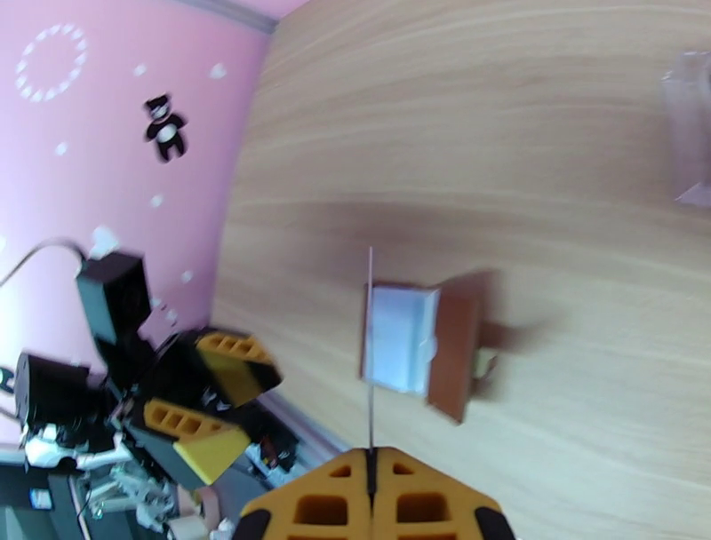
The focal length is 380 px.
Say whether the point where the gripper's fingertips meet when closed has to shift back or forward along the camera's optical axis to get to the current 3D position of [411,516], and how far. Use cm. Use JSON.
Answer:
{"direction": "back", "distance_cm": 1.9}

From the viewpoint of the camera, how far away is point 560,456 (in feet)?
0.79

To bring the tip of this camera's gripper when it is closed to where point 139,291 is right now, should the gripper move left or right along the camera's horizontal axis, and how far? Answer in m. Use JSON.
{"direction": "left", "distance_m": 0.144}

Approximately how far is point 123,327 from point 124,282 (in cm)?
2.8

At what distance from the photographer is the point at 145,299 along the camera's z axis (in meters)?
0.21

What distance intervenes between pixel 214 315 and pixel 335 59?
519 mm

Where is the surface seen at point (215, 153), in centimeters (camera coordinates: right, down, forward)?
(-32.3, -26.4, 70.9)

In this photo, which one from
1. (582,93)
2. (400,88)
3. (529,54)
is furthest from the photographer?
(400,88)

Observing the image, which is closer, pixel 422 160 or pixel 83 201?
pixel 422 160

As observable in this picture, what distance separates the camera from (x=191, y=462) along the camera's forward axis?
0.17 metres

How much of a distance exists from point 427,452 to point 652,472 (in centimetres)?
21.8

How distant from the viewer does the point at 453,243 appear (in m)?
0.33

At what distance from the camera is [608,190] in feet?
0.76

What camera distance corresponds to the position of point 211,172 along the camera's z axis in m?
0.71

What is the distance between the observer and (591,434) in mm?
226

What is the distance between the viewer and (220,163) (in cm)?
72.3

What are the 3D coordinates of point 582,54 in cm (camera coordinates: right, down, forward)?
(18.8, -19.7, 23.9)

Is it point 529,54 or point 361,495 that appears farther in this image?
point 529,54

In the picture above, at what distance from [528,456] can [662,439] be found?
0.12 metres

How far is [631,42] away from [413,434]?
1.393 feet

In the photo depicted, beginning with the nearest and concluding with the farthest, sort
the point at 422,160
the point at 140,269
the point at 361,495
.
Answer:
the point at 361,495 < the point at 140,269 < the point at 422,160

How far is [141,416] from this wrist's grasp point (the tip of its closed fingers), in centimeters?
16.1

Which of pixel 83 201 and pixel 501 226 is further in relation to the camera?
pixel 83 201

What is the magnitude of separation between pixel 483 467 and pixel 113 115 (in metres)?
0.82

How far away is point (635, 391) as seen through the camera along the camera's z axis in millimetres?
206

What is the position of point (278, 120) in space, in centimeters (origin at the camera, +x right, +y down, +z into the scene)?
(-15.3, -26.8, 58.2)

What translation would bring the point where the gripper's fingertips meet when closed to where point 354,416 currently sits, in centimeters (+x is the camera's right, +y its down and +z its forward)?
(-1.9, 10.6, 31.4)
